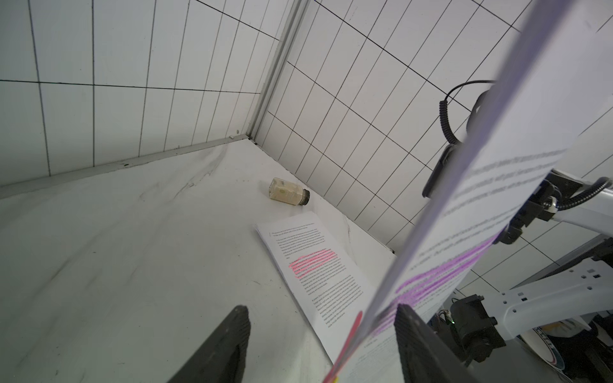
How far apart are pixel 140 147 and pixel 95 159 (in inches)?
3.04

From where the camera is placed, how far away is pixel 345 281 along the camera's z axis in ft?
1.625

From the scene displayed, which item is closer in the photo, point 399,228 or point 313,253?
point 313,253

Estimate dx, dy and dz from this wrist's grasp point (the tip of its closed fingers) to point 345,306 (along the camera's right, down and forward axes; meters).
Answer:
(0.059, 0.172, 0.350)

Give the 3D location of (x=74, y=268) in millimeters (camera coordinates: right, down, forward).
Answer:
(-305, 90, 269)

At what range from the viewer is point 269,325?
34.3 centimetres

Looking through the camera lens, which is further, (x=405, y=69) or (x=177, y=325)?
(x=405, y=69)

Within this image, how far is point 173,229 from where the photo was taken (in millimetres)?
373

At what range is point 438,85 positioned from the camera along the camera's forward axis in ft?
1.867

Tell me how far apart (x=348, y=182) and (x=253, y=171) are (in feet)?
1.044

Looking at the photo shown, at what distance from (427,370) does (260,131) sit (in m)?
0.813

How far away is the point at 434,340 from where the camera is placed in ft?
0.236

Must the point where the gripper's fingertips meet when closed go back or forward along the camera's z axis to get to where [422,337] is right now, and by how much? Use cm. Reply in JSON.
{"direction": "back", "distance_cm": 2.3}

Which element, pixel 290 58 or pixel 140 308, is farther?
pixel 290 58

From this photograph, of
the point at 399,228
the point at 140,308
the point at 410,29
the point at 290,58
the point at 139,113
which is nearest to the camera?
the point at 140,308

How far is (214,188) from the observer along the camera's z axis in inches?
19.38

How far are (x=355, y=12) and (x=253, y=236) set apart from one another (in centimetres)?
60.4

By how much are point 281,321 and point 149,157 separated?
1.384ft

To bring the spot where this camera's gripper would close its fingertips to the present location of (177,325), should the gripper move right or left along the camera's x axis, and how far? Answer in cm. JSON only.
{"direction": "left", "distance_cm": 18.6}

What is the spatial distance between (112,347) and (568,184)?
1.882 feet

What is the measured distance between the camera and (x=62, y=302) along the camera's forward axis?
244mm

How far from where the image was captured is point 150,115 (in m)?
0.433

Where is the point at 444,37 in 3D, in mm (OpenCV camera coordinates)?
(316, -361, 533)

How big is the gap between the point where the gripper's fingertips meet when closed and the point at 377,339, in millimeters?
53

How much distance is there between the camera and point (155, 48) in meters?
0.371

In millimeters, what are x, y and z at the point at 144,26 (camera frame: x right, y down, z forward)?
(-274, -246, 339)

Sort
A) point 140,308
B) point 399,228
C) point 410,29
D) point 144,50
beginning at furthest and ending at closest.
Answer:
1. point 399,228
2. point 410,29
3. point 144,50
4. point 140,308
